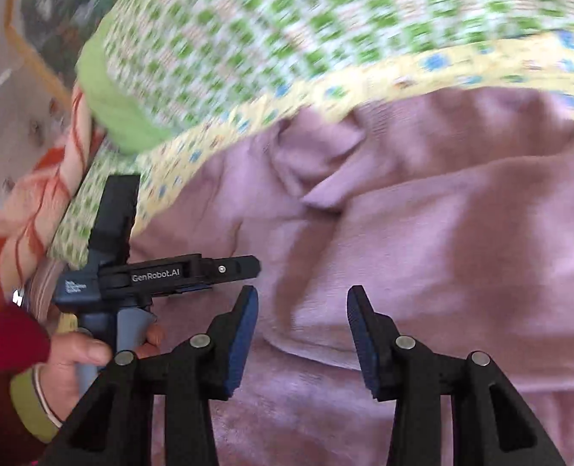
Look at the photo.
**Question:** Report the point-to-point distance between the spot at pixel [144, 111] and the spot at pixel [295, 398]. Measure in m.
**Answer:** 0.627 m.

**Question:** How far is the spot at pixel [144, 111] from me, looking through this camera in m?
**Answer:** 0.503 m.

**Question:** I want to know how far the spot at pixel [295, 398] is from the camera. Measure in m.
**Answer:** 0.163 m.

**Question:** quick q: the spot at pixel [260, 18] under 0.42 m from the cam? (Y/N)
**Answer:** Y.

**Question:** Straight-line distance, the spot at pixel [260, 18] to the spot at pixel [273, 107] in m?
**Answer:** 0.140 m.

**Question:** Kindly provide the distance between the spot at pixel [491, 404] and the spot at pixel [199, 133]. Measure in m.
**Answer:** 0.553 m.

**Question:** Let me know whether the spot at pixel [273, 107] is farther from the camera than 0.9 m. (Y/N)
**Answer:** N.

